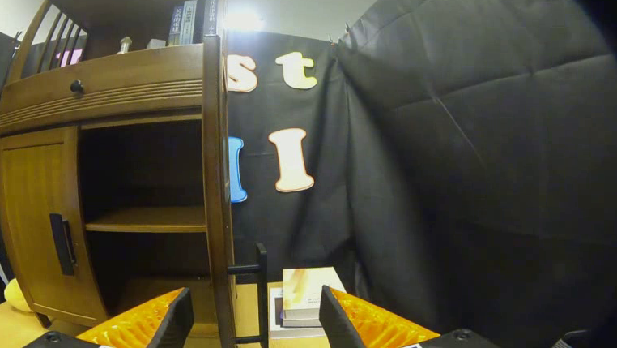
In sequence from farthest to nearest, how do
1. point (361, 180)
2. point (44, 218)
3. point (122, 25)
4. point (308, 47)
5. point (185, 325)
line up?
point (308, 47)
point (361, 180)
point (122, 25)
point (44, 218)
point (185, 325)

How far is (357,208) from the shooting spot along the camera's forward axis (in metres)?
1.167

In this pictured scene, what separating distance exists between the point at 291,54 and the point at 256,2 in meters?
0.488

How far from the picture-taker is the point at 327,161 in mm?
1308

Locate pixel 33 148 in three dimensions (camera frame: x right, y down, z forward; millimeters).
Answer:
(-554, -69, 304)

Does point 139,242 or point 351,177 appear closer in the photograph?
point 139,242

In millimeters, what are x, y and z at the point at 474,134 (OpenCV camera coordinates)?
(436, -116, 566)

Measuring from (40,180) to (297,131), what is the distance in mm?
1097

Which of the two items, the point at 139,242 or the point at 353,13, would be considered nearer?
the point at 139,242

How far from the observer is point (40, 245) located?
0.305m

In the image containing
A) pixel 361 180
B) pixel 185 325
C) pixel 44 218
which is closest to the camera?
pixel 185 325

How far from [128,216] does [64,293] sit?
0.273 m

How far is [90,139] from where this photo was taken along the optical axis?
1.288 ft

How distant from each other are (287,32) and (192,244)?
145.9 centimetres

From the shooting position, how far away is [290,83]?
1313mm

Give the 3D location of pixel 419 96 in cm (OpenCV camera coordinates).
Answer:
(37.3, -28.2, 76.1)

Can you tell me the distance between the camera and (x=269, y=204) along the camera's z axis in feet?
3.920

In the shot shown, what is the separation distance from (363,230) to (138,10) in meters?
1.341

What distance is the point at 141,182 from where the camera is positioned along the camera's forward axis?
0.685 meters

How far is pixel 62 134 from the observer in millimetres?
329

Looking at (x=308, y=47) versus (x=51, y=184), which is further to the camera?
(x=308, y=47)

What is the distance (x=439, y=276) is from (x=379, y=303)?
0.363 meters

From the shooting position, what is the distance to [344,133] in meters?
1.323
